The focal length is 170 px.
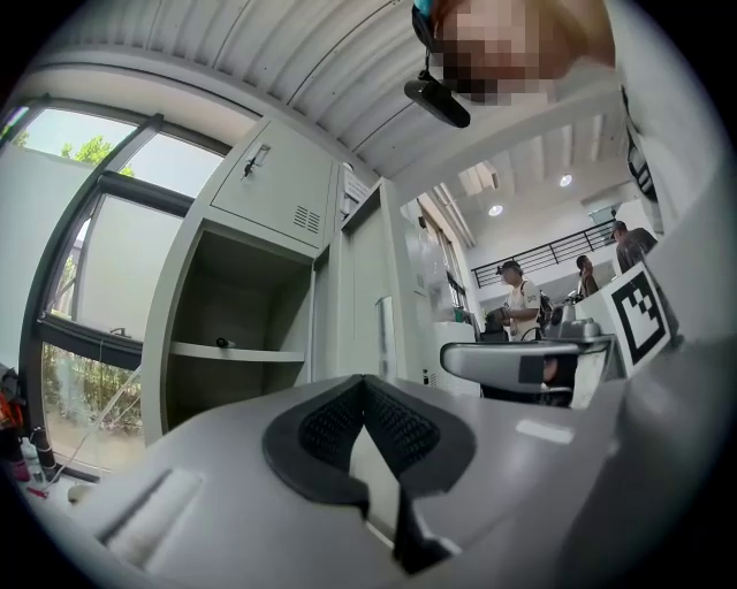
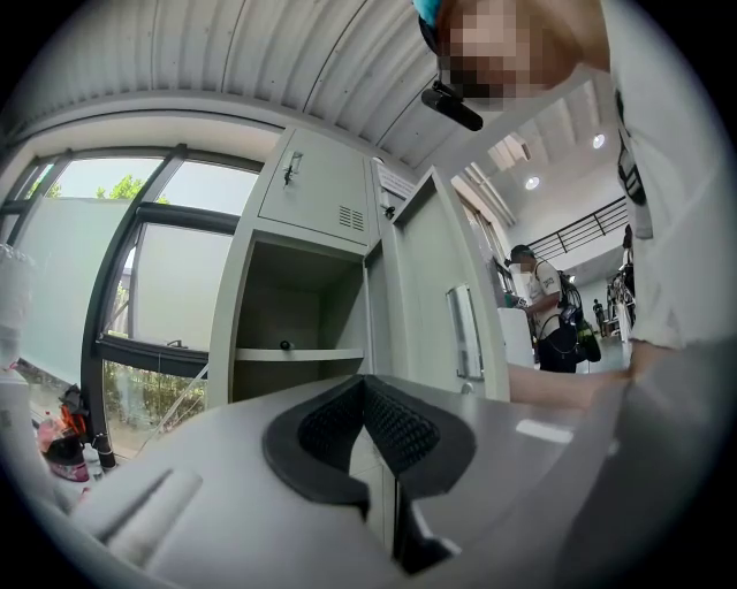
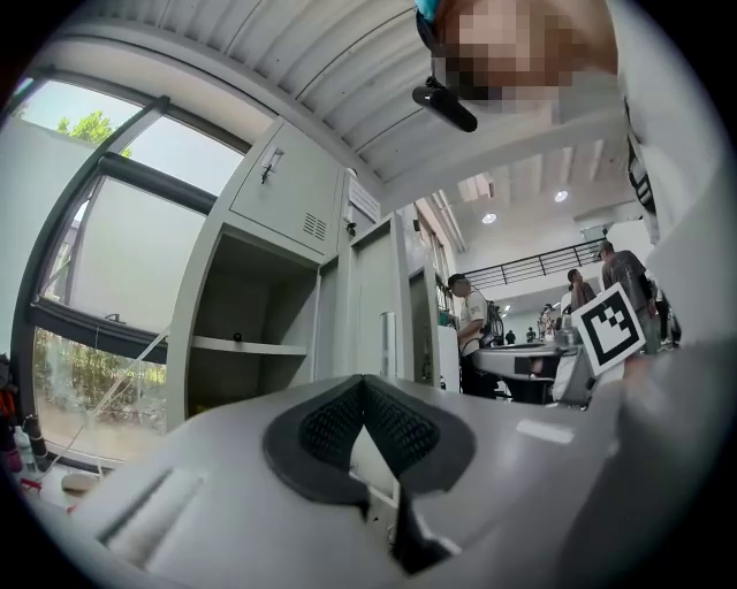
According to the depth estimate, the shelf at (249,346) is 297 millimetres from the camera.
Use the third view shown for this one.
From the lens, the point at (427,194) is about 1730 millimetres away.
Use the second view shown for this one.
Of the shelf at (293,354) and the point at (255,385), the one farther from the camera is the point at (255,385).
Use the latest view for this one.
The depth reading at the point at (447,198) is 4570 millimetres.
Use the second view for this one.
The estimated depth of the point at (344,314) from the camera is 492 millimetres.
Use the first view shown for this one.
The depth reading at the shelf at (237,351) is 255 millimetres.
